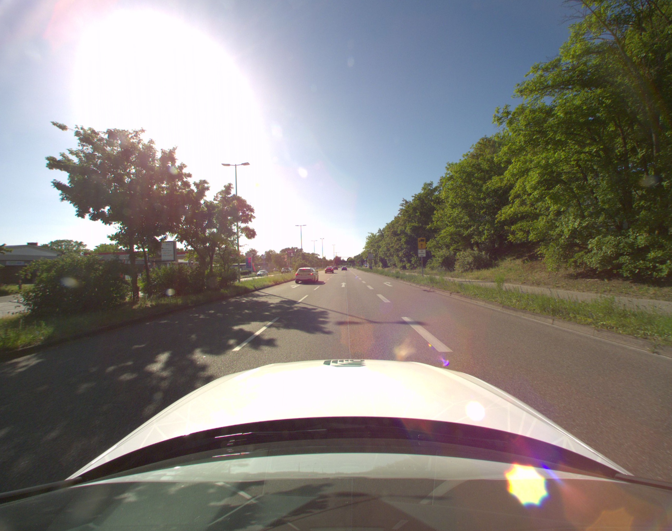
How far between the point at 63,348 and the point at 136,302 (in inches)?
193

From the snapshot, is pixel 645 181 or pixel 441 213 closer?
pixel 645 181

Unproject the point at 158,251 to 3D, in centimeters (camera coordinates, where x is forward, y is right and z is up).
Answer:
(1149, -833, 55)

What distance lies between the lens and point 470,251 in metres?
21.1

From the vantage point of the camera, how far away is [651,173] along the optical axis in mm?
9065

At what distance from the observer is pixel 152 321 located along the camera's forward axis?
7.59 meters

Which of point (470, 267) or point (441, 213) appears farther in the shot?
point (441, 213)

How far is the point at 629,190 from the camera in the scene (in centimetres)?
935

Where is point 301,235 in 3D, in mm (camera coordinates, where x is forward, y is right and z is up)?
(52924, -8242, 5860)

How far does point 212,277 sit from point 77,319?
296 inches

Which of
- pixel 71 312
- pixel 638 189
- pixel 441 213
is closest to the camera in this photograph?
pixel 71 312

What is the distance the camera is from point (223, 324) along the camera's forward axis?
6.98 meters

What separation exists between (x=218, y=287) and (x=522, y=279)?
17.3 m

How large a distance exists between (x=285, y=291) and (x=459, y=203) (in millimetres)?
16462

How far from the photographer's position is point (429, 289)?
50.4 feet

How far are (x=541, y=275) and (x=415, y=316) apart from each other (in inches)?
422

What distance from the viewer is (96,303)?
789cm

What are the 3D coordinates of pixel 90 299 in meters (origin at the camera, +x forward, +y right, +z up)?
(7.85, -7.83, -1.08)

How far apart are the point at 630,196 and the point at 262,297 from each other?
53.8 feet

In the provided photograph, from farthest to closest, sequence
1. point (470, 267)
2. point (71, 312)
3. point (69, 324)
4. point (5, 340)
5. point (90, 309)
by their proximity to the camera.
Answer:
point (470, 267), point (90, 309), point (71, 312), point (69, 324), point (5, 340)

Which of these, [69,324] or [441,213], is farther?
[441,213]

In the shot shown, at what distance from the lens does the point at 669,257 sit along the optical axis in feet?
26.2

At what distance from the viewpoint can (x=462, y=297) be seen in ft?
36.4
